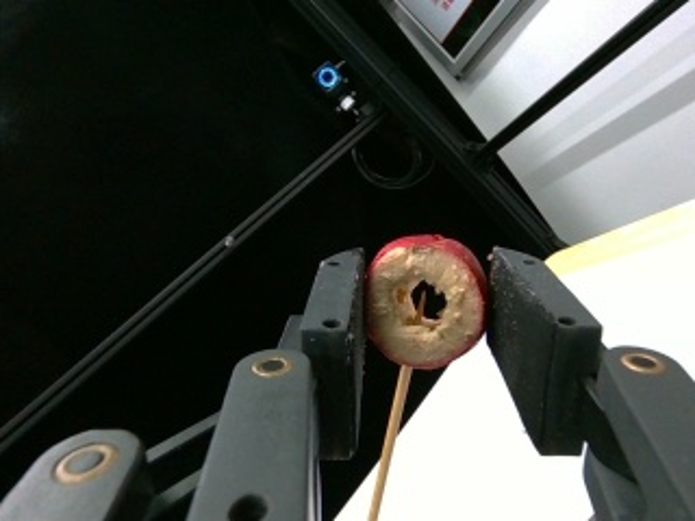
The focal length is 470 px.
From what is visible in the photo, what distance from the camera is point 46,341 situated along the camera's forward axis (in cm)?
115.3

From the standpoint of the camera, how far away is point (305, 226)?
142.2cm

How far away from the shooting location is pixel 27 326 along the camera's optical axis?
1148 mm

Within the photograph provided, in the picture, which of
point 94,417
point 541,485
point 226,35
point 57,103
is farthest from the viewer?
point 226,35

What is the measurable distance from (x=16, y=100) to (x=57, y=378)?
2.264 feet

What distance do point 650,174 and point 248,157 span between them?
4.090ft

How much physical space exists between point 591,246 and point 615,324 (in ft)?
0.646

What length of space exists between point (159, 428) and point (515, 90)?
146.0 centimetres

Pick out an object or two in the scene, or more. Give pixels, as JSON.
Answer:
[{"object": "red fruit ring", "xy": [426, 300]}]

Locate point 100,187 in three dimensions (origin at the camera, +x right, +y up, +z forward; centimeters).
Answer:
(-62.7, 18.6, 125.8)

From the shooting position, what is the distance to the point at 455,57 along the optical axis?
1620 millimetres

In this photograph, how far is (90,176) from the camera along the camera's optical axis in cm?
125.4

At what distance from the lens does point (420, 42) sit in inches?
66.01

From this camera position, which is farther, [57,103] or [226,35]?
[226,35]

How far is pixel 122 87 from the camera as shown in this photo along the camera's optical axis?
4.345ft

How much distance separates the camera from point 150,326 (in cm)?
119.8

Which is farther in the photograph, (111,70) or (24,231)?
(111,70)

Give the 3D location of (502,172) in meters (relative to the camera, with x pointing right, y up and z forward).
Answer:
(0.538, 0.304, 1.587)
